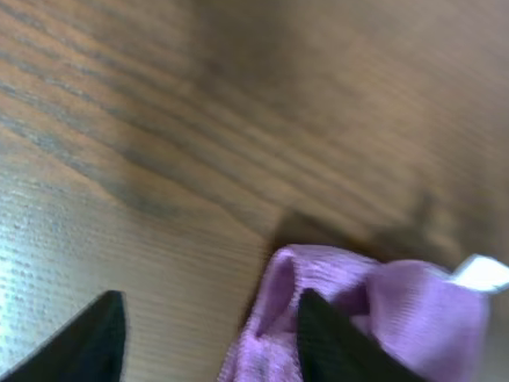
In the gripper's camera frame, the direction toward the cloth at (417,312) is down.
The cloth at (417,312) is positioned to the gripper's right.
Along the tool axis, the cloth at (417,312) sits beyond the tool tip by 6.2 cm.
